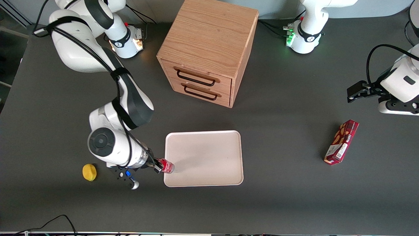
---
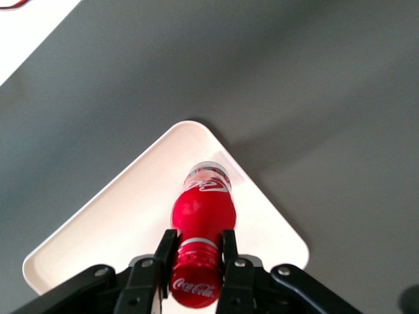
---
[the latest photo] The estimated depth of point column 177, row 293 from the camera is 11.8 cm.
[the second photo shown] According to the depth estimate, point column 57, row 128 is 33.6 cm from the camera.
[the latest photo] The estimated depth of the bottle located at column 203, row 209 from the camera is 16.4 cm.
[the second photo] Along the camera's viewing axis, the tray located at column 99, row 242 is 35.5 cm out.
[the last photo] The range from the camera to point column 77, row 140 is 33.7 cm.
